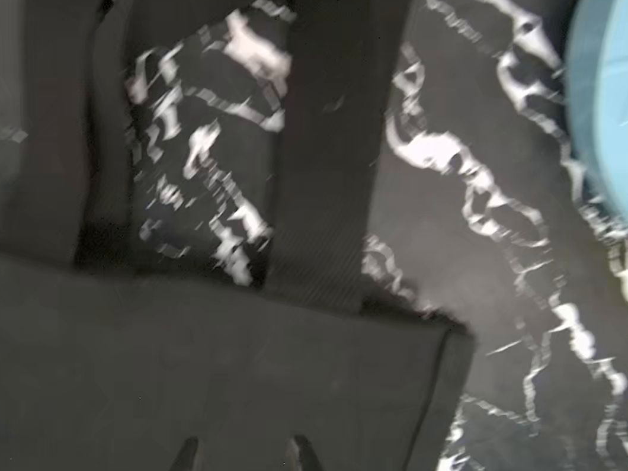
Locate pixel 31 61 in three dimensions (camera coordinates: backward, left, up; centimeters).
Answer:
(-15.2, 12.1, 7.0)

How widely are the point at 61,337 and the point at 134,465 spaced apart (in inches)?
2.66

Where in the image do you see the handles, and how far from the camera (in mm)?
(326, 117), 178 mm

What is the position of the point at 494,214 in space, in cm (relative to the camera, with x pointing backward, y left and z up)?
(-20.0, -8.1, 0.9)

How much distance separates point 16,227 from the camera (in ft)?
0.516

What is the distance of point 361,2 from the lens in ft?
0.561

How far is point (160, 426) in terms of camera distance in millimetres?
181

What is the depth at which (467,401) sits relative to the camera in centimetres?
20.8

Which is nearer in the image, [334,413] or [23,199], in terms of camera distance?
[23,199]

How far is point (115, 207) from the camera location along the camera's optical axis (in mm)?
164

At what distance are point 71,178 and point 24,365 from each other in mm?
85

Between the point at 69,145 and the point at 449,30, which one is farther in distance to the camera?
the point at 449,30

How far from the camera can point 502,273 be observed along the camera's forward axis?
0.670 ft

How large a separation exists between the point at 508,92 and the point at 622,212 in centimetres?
6.9

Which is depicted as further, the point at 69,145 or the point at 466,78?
the point at 466,78

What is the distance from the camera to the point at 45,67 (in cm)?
15.4

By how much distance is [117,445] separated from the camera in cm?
17.7

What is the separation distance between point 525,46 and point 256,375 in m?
0.185
